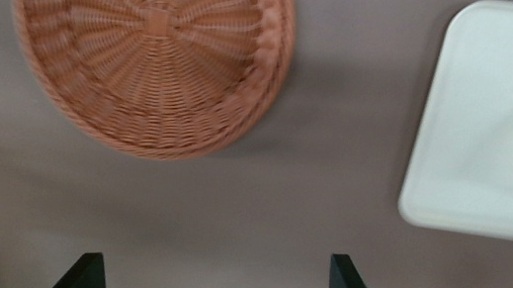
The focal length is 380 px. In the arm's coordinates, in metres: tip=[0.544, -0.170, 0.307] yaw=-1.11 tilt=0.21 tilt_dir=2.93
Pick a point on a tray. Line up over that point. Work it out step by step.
Tray: at (483, 133)
Going straight down, the gripper lands at: (267, 108)
Gap right in the picture ~ 0.243 m
Gap up in the picture ~ -0.037 m
Picture right, in the arm's axes = (cos(yaw), sin(yaw)) = (cos(-1.11), sin(-1.11)) = (0.445, -0.896)
Picture up, in the arm's axes = (-sin(yaw), cos(yaw)) = (0.896, 0.445)
Move = gap right * picture right + gap up * picture up = 0.243 * (0.445, -0.896) + (-0.037) * (0.896, 0.445) = (0.075, -0.234) m
Goal = tip + move = (0.544, -0.170) + (0.075, -0.234) = (0.619, -0.404) m
Distance to move = sqrt(0.075**2 + (-0.234)**2) = 0.246 m
Already lined up (within 0.02 m)? 0.246 >= 0.02, so no
